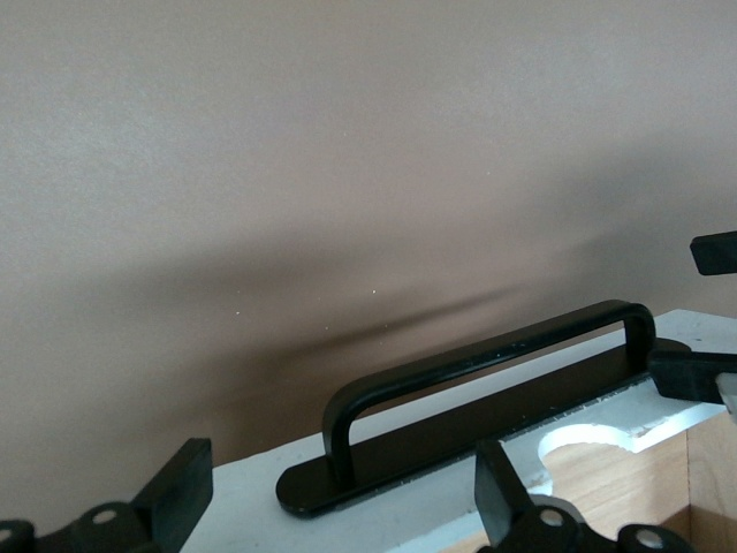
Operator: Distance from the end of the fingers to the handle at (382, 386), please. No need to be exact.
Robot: 0.03 m
